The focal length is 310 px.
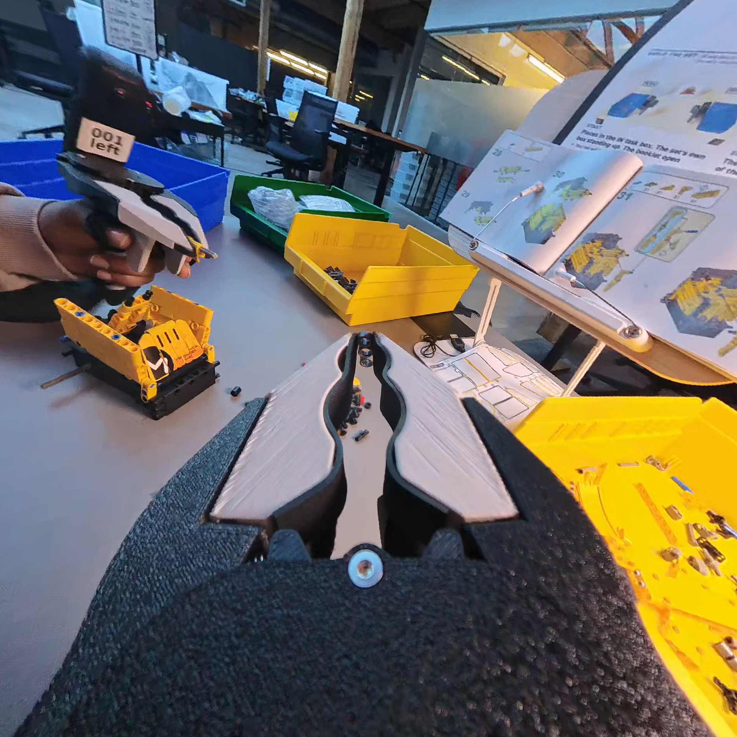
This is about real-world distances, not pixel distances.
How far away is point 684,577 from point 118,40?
2.69 m

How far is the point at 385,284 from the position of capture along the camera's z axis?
17.83 inches

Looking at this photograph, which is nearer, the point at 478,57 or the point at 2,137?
the point at 2,137

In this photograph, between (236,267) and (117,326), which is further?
(236,267)

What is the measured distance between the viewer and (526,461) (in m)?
0.07

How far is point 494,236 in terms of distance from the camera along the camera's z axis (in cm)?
37.5

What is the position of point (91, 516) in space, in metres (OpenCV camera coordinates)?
(-0.178, 0.095, 0.200)

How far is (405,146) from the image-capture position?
3082mm

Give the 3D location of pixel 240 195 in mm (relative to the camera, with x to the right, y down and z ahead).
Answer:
(-272, -365, 658)

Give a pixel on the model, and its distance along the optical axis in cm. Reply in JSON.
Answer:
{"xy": [138, 349], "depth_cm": 22.7}

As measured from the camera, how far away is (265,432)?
3.27 inches

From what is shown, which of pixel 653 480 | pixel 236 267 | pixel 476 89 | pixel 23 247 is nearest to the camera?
pixel 23 247

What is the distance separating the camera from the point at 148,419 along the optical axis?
10.46 inches

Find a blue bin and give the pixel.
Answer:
(179,177)

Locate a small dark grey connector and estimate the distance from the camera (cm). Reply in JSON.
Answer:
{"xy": [364, 353], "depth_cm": 13.9}

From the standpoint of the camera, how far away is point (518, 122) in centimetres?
391.6

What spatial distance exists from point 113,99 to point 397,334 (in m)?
0.39

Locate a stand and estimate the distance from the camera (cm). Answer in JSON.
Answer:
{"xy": [597, 316], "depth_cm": 27.9}

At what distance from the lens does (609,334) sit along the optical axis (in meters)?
0.28

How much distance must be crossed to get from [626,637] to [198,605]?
0.213 feet

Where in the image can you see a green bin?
(303,205)

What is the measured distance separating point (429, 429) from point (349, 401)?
0.03m
